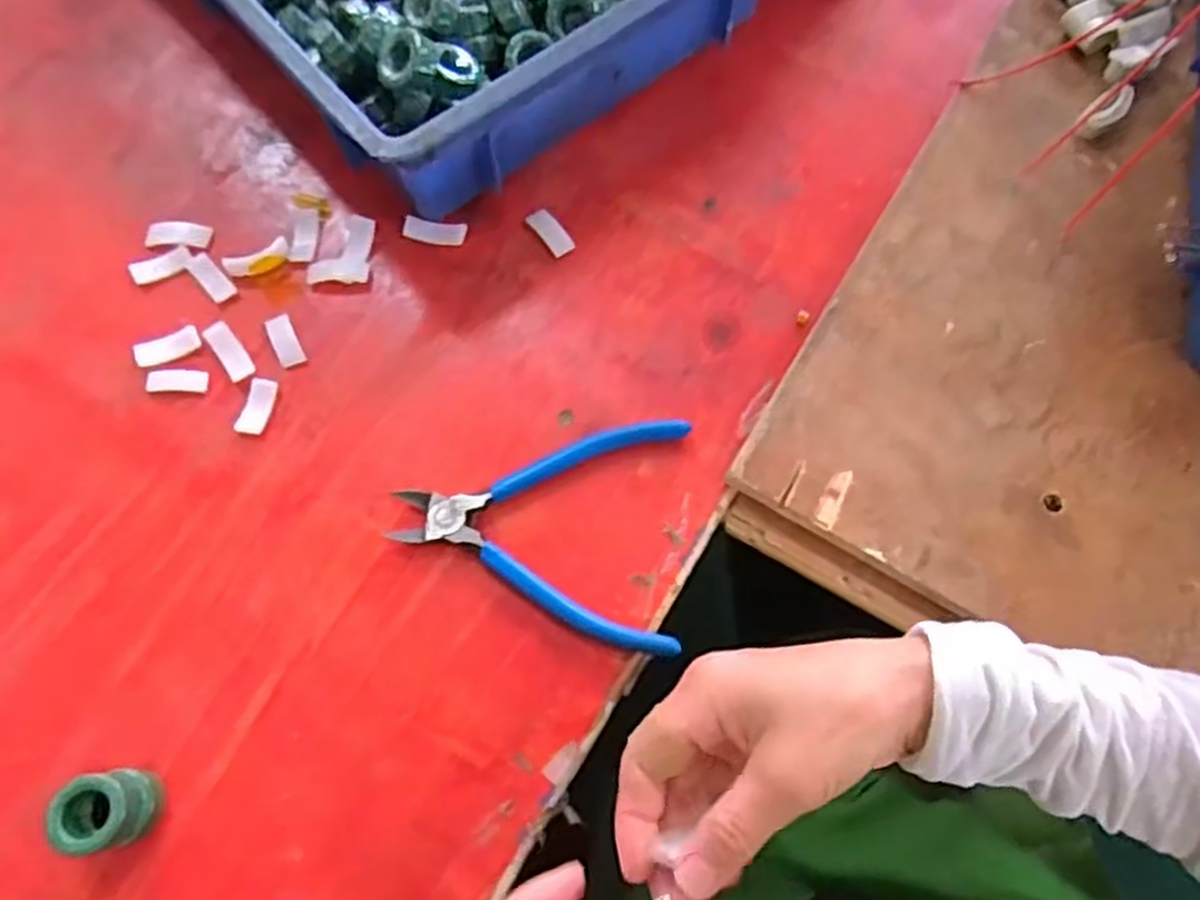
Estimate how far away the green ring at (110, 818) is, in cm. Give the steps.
Edges: (43, 825), (164, 795)
Actual span across the view: about 5.2 cm
Apparent span = sqrt((164 - 43)^2 + (825 - 795)^2) = 125 px
Focal length: about 830 px
Distance = focal length * actual span / apparent span = 830 * 5.2 / 125 = 34.5 cm
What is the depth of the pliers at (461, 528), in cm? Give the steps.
Edges: (394, 494), (680, 651)
Actual span across the view: about 16.1 cm
Apparent span = sqrt((680 - 394)^2 + (651 - 494)^2) = 326 px
Distance = focal length * actual span / apparent span = 830 * 16.1 / 326 = 41.0 cm
